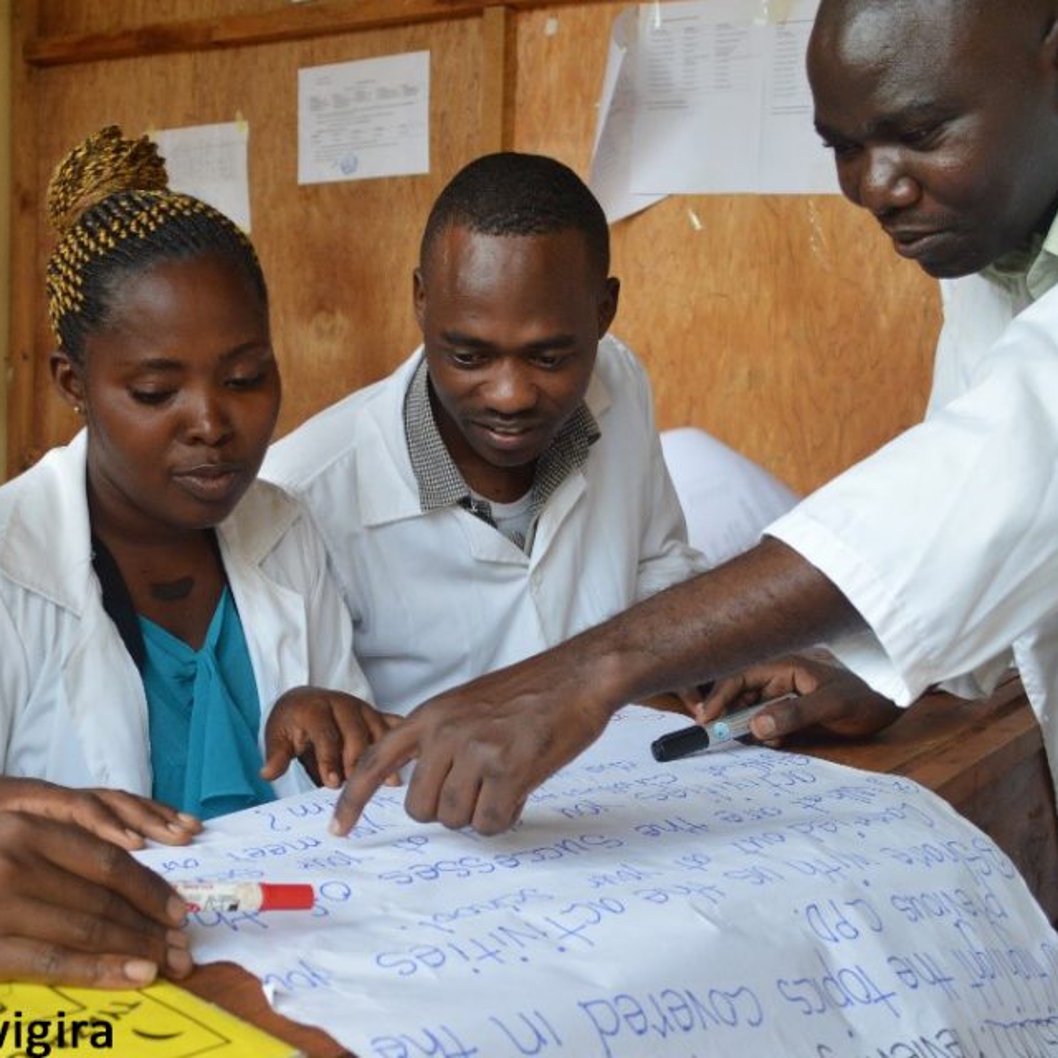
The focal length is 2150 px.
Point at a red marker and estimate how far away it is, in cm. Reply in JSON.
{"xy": [248, 896], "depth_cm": 139.4}
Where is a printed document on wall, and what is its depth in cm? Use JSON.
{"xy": [362, 119], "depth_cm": 359.4}
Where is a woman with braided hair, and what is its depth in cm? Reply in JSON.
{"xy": [138, 541], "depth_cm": 195.6}
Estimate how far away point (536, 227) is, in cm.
215.0
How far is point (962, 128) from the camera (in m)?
1.779
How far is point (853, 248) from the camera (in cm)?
302.6
